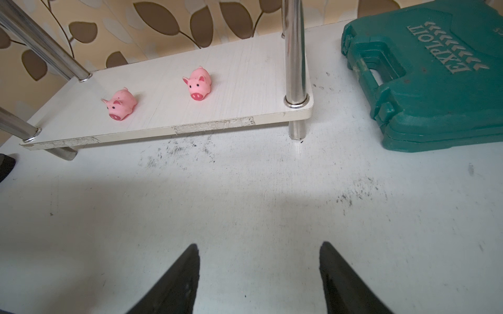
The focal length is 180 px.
Prompt: is the gripper right of the green tool case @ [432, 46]
True or false?
Response: false

Prompt: is the gripper right of the rounded pink toy @ [198, 83]
True or false?
Response: true

Prompt: Robot self-check: advance 0.1 m in gripper direction; still short of the rounded pink toy @ [198, 83]? True or false?
Response: true

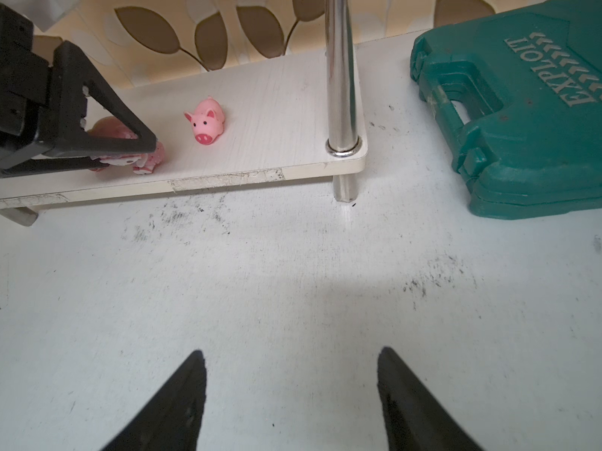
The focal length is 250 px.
Prompt: is the gripper right of the green tool case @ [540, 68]
True or false?
Response: false

Prompt: is the gripper right of the rounded pink toy @ [206, 119]
True or false?
Response: true

Prompt: Robot self-check: advance 0.4 m in gripper direction; still short of the rounded pink toy @ [206, 119]? True or false?
Response: false

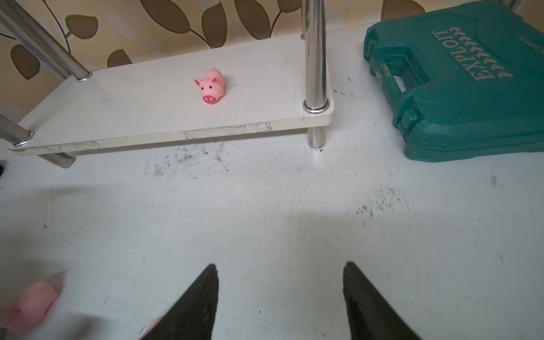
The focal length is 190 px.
Prompt: is the gripper right of the rounded pink toy @ [212, 83]
True or false?
Response: true

Prompt: is the gripper right of the green tool case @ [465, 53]
True or false?
Response: false

Prompt: Robot self-check: advance 0.52 m in gripper direction; still short of the rounded pink toy @ [212, 83]? True or false?
Response: false

